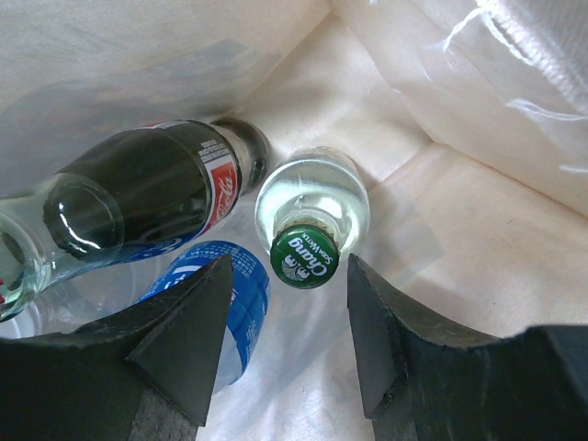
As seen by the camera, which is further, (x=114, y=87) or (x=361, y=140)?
(x=361, y=140)

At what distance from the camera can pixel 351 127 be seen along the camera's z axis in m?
0.28

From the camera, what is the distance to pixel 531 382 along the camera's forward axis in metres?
0.03

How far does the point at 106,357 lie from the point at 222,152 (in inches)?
5.46

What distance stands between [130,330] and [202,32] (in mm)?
123

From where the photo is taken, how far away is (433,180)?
0.23 m

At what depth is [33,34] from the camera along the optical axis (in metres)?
0.11

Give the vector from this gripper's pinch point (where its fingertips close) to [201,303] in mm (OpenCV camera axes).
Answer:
(-24, 6, -44)

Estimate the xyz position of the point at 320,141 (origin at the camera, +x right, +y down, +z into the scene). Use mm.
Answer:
(16, -62, 290)

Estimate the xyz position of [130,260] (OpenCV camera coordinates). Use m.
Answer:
(-0.062, 0.015, 0.131)

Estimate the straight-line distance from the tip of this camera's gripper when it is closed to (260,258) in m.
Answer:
0.09

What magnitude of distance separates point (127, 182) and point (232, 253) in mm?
93

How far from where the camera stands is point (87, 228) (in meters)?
0.11

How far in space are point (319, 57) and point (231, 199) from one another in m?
0.14

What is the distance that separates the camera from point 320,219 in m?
0.15

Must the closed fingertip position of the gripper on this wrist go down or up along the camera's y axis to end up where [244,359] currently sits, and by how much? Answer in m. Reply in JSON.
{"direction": "down", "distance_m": 0.048}

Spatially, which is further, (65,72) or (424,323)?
(65,72)

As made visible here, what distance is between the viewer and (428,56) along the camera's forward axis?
147 mm

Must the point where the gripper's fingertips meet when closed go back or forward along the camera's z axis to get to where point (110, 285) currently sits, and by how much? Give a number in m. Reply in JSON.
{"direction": "forward", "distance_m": 0.023}

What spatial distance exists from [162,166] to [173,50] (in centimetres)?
5.0

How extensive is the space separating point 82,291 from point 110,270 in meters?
0.02

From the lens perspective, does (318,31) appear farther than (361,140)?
No

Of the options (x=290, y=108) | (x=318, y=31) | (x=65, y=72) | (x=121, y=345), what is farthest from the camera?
(x=290, y=108)

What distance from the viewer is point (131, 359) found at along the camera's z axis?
0.209 ft

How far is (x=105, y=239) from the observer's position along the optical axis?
0.11 meters

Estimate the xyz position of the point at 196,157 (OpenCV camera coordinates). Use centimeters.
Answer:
(-4.5, -2.6, 15.6)

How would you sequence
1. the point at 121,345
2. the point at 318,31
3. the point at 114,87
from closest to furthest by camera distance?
the point at 121,345, the point at 114,87, the point at 318,31
